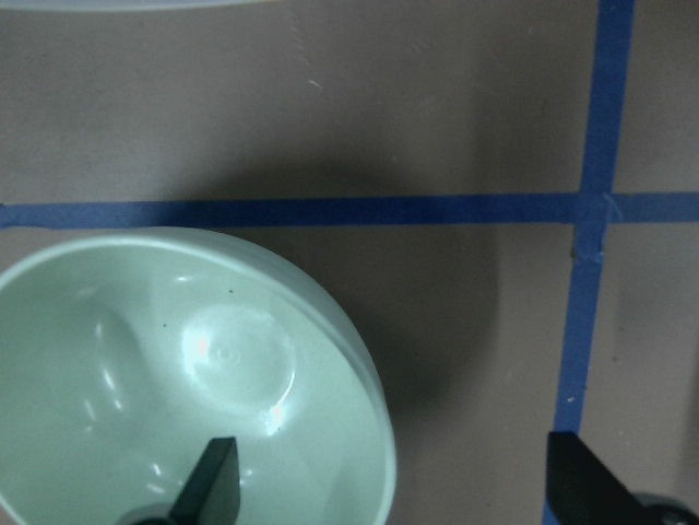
fingers to the green bowl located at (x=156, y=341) how far
Use centimeters. about 9.7cm
